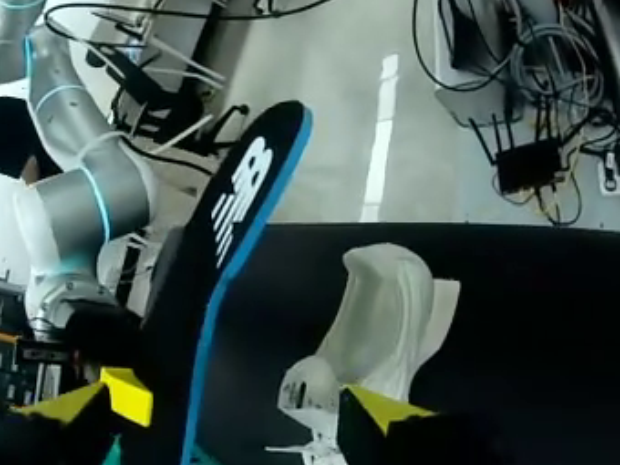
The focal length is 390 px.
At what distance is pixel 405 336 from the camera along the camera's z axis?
1.029 ft

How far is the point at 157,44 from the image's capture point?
102.76 inches

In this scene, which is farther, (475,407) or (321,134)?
(321,134)

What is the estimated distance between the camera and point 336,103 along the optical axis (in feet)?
6.103

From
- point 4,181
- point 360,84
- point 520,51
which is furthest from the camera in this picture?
point 4,181

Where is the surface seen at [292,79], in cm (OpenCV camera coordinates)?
(-7.1, -93.0, 222.1)

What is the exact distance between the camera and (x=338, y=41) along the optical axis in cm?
199.7

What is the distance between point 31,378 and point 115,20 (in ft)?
9.757

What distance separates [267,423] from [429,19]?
1740 mm

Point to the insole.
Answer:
[212,290]

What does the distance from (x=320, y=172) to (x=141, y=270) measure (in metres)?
2.050

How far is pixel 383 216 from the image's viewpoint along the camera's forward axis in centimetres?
143.9

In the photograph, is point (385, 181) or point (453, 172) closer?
point (453, 172)

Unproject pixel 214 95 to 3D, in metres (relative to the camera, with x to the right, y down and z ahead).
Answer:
(-0.763, -1.166, 3.037)

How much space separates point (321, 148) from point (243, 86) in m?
1.200

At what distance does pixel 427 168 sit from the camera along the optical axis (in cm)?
134.6

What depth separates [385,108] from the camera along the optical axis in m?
1.595

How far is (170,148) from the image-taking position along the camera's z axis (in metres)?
2.240
